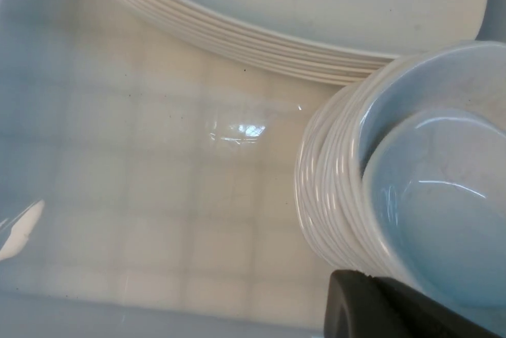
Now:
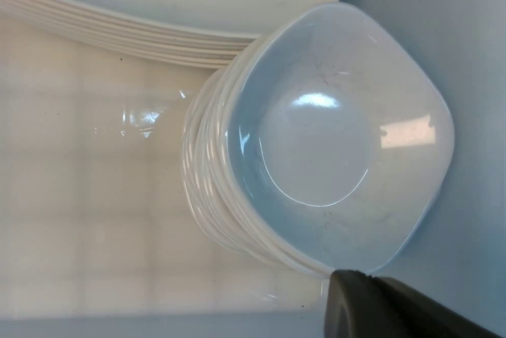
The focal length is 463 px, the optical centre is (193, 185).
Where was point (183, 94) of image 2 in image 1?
[300, 108]
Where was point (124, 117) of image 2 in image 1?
[241, 126]
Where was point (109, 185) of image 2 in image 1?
[219, 190]
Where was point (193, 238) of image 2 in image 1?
[295, 252]
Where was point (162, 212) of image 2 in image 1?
[267, 222]
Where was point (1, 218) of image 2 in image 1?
[119, 209]
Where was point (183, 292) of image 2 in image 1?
[279, 304]
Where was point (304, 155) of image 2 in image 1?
[433, 181]
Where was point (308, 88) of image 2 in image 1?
[444, 113]
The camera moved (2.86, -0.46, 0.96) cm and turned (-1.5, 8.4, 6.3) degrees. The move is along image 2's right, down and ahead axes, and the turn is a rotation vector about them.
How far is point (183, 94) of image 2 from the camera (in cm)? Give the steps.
Same point in image 1: (300, 108)
Lens distortion: small
Without the rotation = (300, 108) rotated by (1.5, -8.4, -6.3) degrees = (221, 90)
Disparity in x = 221 − 183 = 38 px
Pixels from centre = 221 − 193 = 28 px
Depth = (focal length × move right − pixels from centre × move ahead) ÷ disparity = (463 × 2.86 − 28 × 0.96) ÷ 38 = (1324.18 − 26.88) ÷ 38 = 1297.3 ÷ 38 = 34.1 cm
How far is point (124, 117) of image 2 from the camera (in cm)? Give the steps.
Same point in image 1: (241, 126)
Lens distortion: small
Without the rotation = (241, 126) rotated by (1.5, -8.4, -6.3) degrees = (166, 113)
Disparity in x = 166 − 124 = 42 px
Pixels from centre = 166 − 193 = -27 px
Depth = (focal length × move right − pixels from centre × move ahead) ÷ disparity = (463 × 2.86 − (-27) × 0.96) ÷ 42 = (1324.18 − (-25.92)) ÷ 42 = 1350.1 ÷ 42 = 32.1 cm
